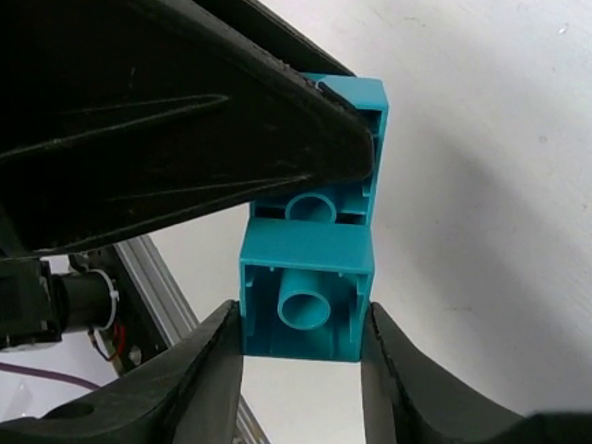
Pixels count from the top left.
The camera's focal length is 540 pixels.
Ranking point x=398, y=108 and point x=48, y=11 by depth, the farther comes out as point x=398, y=108.
The distance from the camera to point x=265, y=77 is 11.2 centimetres.
Relative to the camera, point x=179, y=328 sits at a depth of 51.1 centimetres.
The 3D distance between point x=179, y=328 and point x=398, y=108 comes to 30.1 centimetres.
